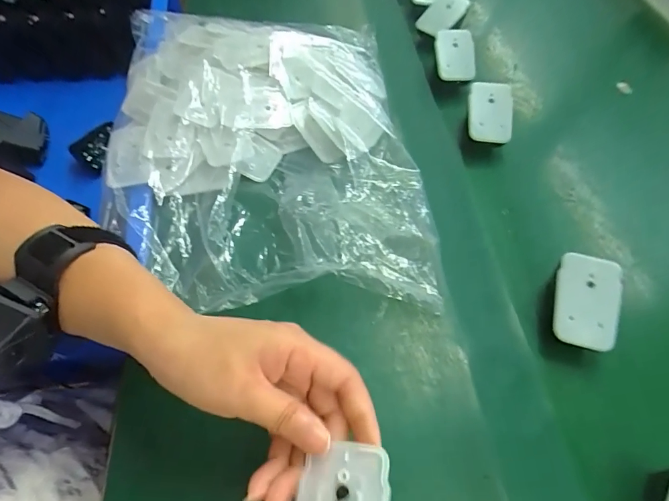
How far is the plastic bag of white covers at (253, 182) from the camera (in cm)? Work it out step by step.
Edge pixels: (103, 218), (432, 218)
Actual span ≈ 30.3 cm
Apparent span = 432 − 103 = 329 px
Focal length ≈ 400 px
Distance = focal length × actual span / apparent span = 400 × 30.3 / 329 = 36.8 cm
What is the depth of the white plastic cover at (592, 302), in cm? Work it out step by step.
Edge pixels: (587, 255), (587, 349)
Actual span ≈ 6.9 cm
Apparent span = 349 − 255 = 94 px
Distance = focal length × actual span / apparent span = 400 × 6.9 / 94 = 29.4 cm
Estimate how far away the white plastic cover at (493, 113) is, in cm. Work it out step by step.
Edge pixels: (490, 82), (490, 143)
Actual span ≈ 6.1 cm
Apparent span = 143 − 82 = 61 px
Distance = focal length × actual span / apparent span = 400 × 6.1 / 61 = 40.0 cm
